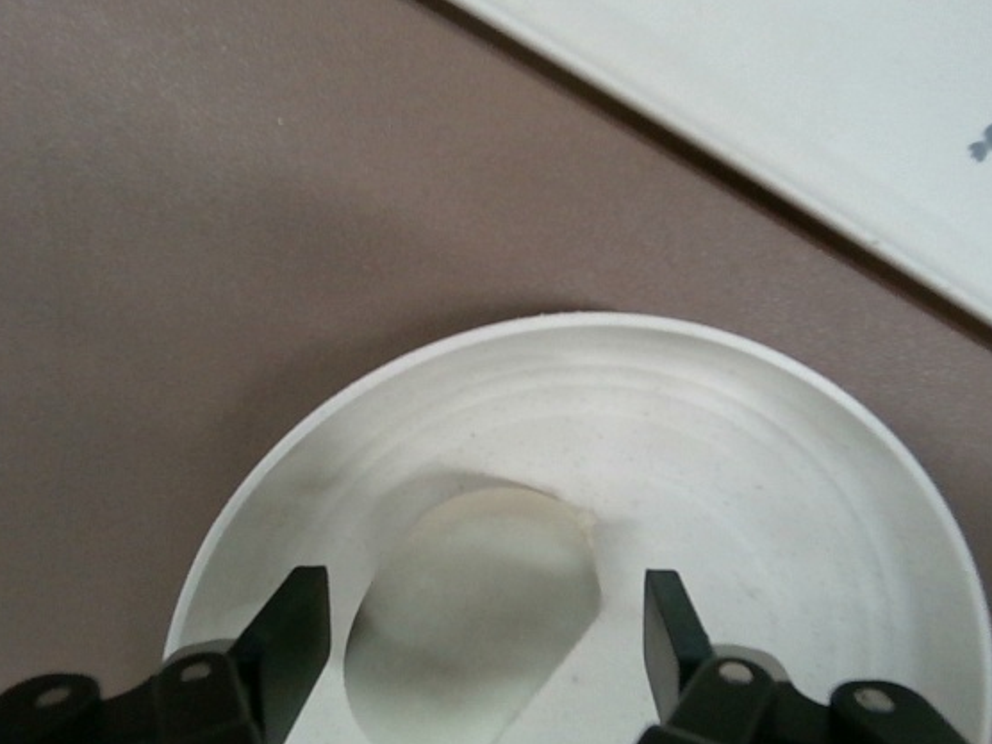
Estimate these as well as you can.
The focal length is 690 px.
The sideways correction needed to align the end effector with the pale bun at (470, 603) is 0.3 cm left.
